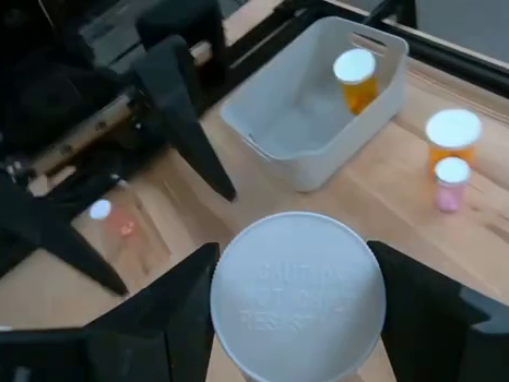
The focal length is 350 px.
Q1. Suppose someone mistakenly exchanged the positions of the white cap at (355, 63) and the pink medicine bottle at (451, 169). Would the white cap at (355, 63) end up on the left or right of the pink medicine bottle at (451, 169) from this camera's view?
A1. right

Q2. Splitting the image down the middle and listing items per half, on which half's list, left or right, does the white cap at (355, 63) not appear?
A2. left

